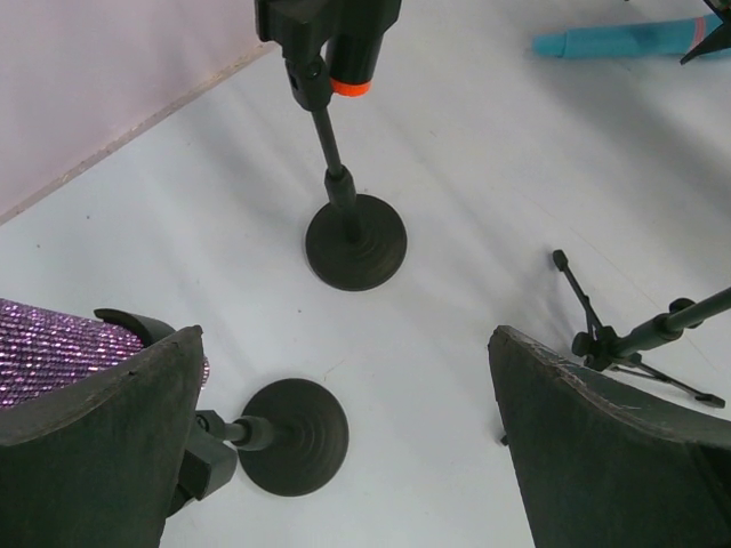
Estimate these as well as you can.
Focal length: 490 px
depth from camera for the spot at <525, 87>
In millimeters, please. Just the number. 584
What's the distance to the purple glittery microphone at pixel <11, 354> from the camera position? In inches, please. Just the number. 5.5
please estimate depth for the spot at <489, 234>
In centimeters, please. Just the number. 52.9
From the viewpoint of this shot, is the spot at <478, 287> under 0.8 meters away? Yes.
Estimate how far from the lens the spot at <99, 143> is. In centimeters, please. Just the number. 62.2
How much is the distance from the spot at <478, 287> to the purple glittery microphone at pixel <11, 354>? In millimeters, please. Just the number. 432
